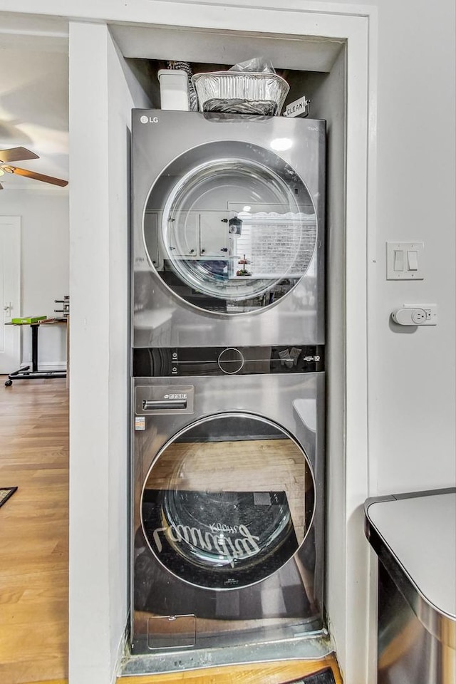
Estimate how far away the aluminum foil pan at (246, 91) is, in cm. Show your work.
Edge pixels: (194, 85), (289, 89)
Physical size ≈ 28.7 cm
Size in the image = sqrt((289 - 194)^2 + (89 - 85)^2) = 95 px
Focal length ≈ 350 px
Distance from the camera = focal length * physical size / size in the image = 350 * 28.7 / 95 = 105.7 cm
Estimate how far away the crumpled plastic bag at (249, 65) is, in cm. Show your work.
Edge pixels: (228, 70), (275, 72)
Physical size ≈ 14.3 cm
Size in the image = sqrt((275 - 228)^2 + (72 - 70)^2) = 47 px
Distance from the camera = focal length * physical size / size in the image = 350 * 14.3 / 47 = 106.5 cm
